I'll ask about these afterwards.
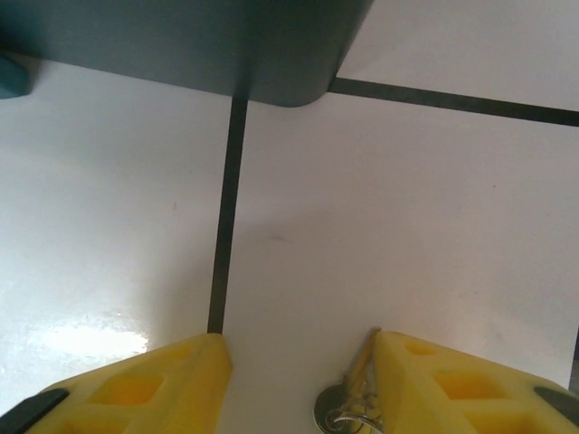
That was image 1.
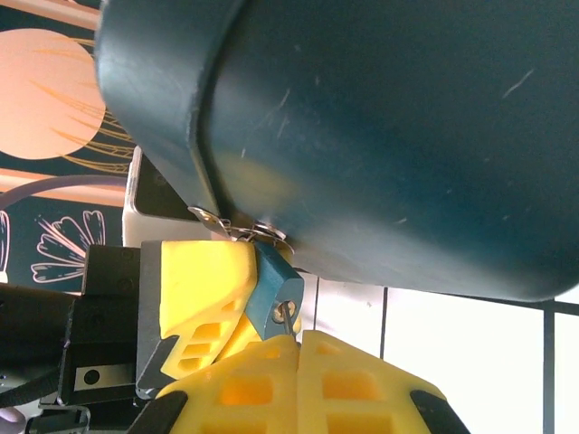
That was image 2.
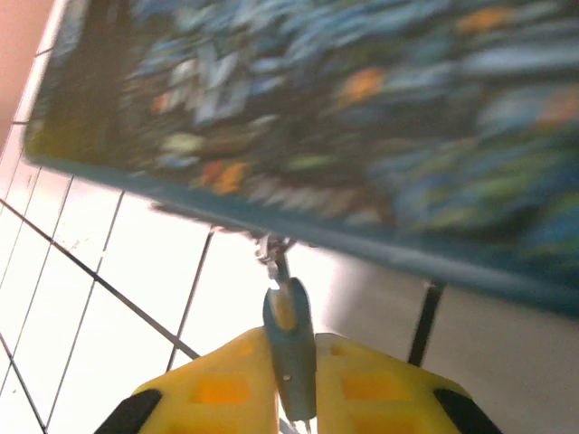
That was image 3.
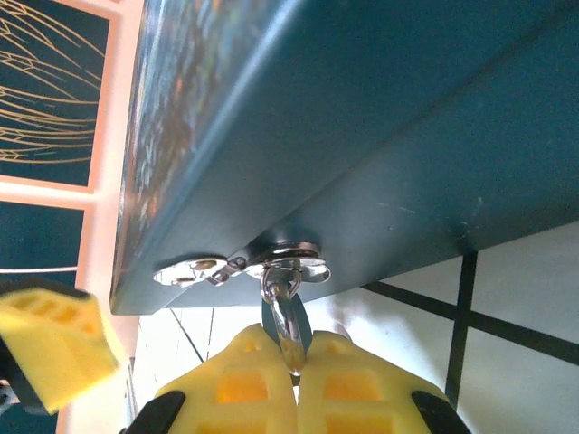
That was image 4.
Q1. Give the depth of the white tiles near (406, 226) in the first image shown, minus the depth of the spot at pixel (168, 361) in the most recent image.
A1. -29.2 cm

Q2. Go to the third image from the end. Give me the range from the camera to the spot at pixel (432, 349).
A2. Roughly 17.9 cm

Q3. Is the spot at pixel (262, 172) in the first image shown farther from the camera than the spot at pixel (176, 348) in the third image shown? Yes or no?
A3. No

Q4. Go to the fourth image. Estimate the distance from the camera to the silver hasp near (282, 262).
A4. Roughly 8.3 cm

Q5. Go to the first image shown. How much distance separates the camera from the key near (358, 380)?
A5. Roughly 9.5 cm

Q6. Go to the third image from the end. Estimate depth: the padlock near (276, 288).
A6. Roughly 10.7 cm

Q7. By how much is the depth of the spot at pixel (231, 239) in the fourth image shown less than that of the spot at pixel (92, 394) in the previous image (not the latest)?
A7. 12.0 cm

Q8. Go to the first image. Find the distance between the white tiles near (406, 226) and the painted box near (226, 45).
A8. Roughly 6.1 cm

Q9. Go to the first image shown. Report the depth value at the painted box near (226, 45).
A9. Roughly 6.0 cm

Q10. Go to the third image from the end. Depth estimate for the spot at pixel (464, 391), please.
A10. Roughly 15.8 cm

